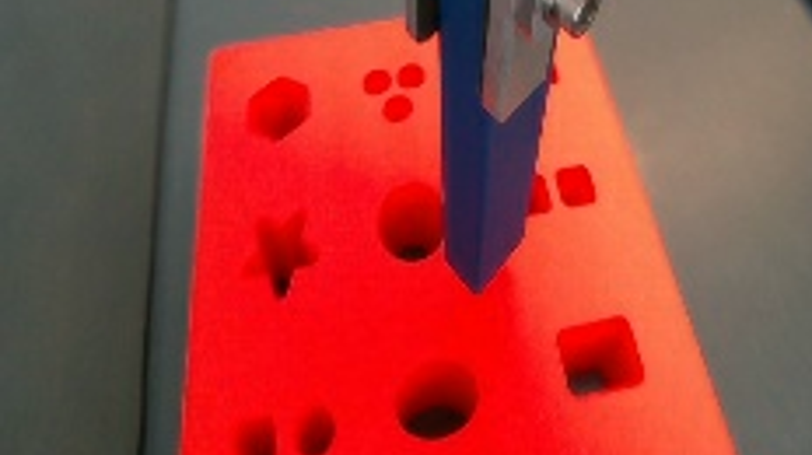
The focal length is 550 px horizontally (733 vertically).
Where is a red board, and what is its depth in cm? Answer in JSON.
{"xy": [358, 421], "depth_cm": 23.3}
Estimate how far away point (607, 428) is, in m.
0.23
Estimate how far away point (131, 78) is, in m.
0.36
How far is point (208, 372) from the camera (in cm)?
24.2
